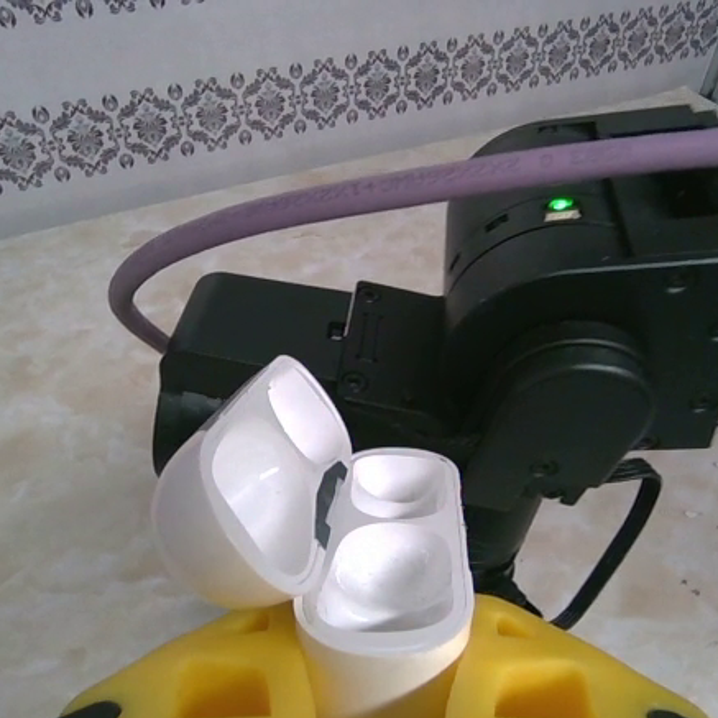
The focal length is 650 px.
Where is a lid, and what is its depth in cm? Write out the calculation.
Location: (235, 497)
Opposite edges: (199, 432), (322, 555)
Apparent span = sqrt((322 - 199)^2 + (555 - 432)^2) = 174 px
True span: about 2.1 cm
Depth = focal length * true span / apparent span = 650 * 2.1 / 174 = 7.8 cm
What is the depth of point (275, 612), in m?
0.079
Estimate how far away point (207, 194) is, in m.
0.662
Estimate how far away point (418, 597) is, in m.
0.078
